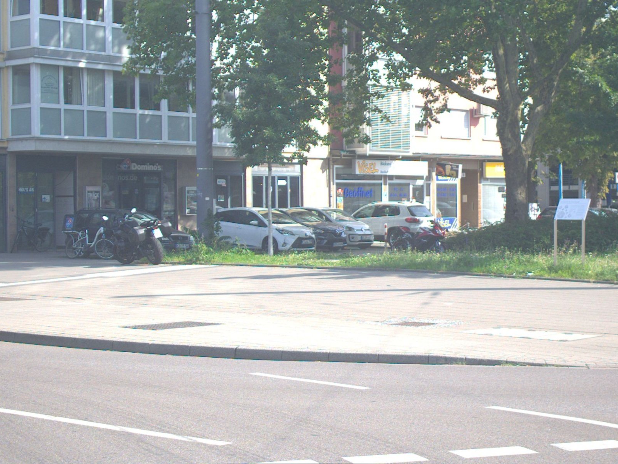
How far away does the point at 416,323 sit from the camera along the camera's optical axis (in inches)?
571

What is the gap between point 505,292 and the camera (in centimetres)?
1879

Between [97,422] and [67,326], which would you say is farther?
[67,326]

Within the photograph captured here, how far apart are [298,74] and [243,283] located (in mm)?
10357

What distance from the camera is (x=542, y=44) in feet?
128

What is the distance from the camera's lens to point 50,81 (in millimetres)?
40460

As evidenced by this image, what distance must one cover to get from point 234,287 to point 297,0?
15.3m

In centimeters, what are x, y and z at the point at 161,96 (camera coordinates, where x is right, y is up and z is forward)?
(-490, 444, 4387)

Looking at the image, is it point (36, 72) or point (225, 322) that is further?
point (36, 72)

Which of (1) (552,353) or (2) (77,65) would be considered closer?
(1) (552,353)

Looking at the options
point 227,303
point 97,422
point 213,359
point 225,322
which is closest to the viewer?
point 97,422

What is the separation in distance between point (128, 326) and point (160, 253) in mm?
13433

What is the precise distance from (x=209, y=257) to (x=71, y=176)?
19150 mm

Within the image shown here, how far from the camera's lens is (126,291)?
1928cm

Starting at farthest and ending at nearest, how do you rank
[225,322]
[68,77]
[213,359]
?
[68,77]
[225,322]
[213,359]

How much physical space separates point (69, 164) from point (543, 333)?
32182 millimetres

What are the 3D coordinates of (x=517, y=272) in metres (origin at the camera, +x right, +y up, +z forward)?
(3.44, -0.67, 21.76)

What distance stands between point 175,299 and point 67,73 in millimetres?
24852

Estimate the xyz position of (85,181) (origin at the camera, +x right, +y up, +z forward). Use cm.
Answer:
(-738, 165, 4372)

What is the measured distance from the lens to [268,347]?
12.6m

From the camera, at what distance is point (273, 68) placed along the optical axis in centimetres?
2994

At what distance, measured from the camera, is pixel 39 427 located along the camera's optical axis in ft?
25.7

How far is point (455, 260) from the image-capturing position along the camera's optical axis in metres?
24.1
